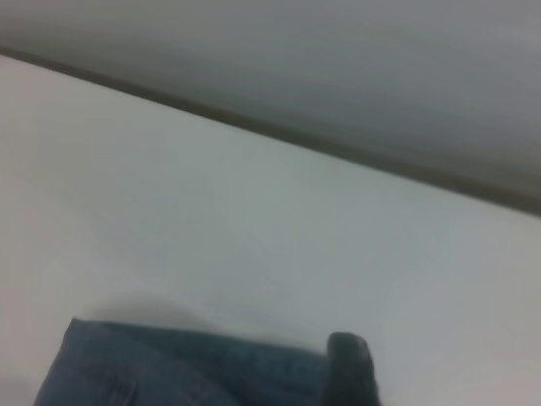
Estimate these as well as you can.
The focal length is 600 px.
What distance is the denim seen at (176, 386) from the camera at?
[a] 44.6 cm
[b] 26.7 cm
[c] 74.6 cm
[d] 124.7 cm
[a]
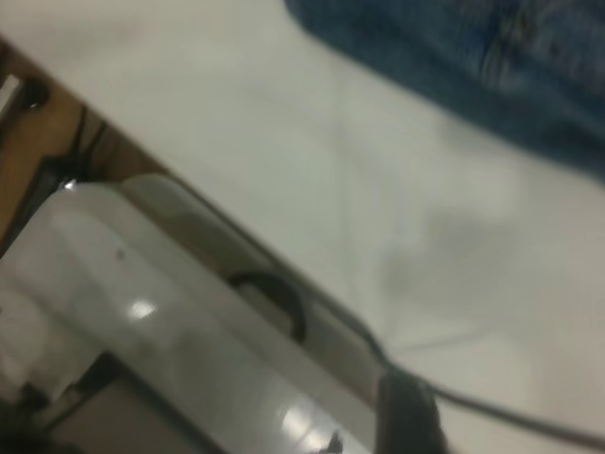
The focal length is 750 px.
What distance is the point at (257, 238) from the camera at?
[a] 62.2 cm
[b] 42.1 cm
[b]
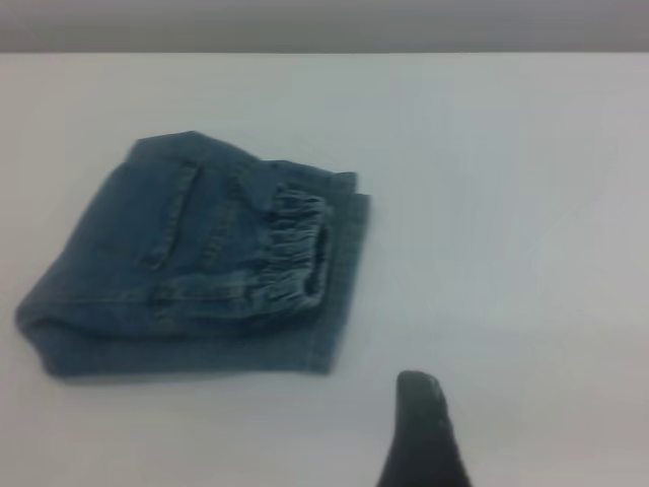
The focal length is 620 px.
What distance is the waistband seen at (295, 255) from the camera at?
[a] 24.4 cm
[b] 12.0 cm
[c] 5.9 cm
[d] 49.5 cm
[d]
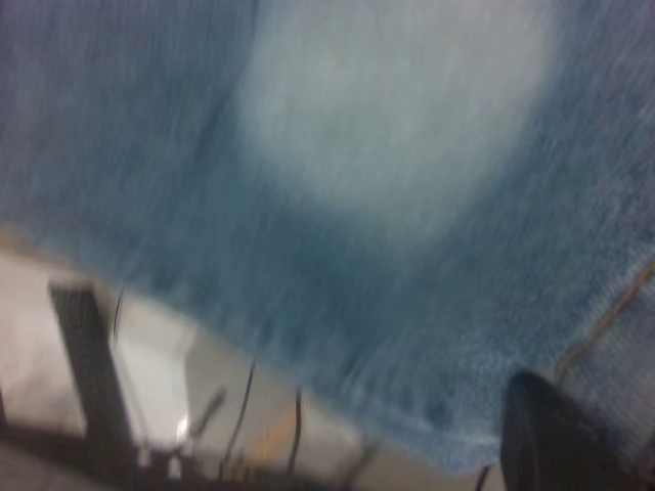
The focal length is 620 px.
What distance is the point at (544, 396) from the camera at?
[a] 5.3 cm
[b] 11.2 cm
[b]
